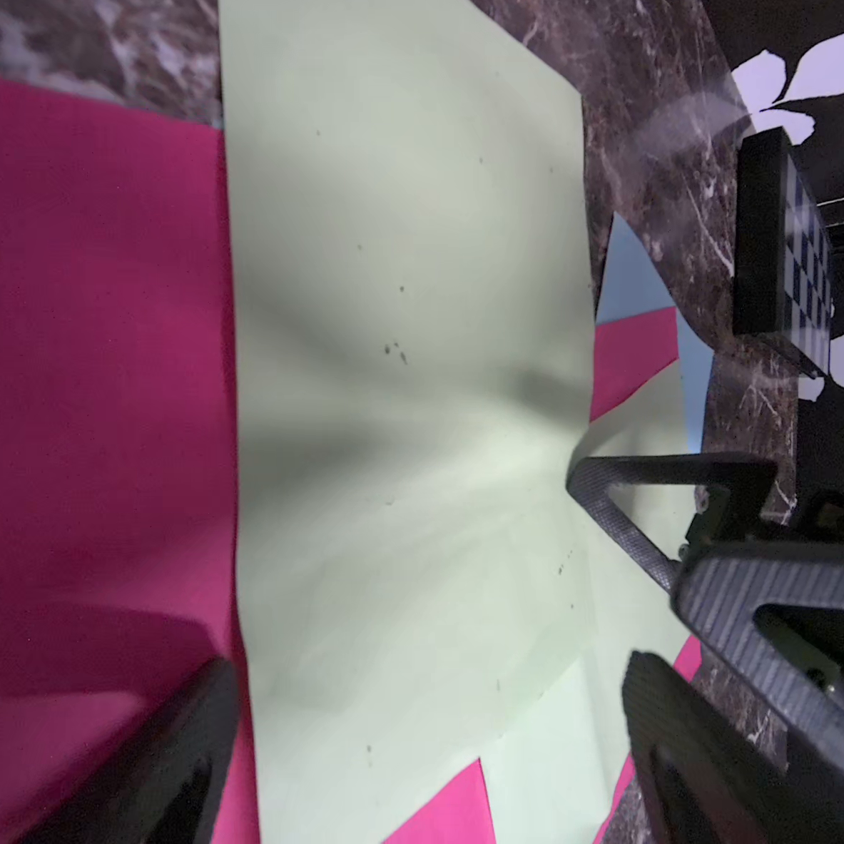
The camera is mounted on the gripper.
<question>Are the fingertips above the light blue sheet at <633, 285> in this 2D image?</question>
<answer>No.</answer>
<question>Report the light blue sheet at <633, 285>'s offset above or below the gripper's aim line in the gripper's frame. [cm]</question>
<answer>Up by 3 cm.</answer>
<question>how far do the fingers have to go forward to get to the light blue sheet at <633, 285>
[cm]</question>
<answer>17 cm.</answer>
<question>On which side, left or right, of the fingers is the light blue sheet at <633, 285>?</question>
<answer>Right.</answer>
